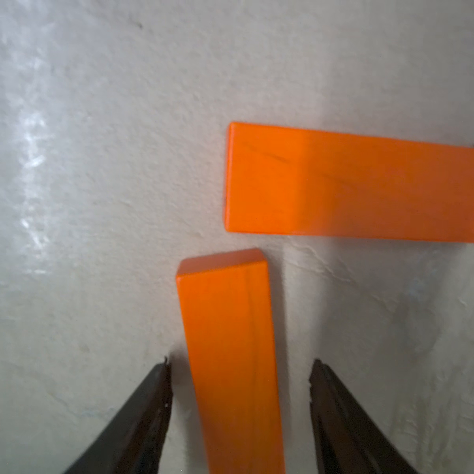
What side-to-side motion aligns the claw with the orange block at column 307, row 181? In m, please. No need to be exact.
right: 0.02

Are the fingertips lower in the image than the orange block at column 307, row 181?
yes

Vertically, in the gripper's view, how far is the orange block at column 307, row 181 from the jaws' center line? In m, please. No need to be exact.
up: 0.07

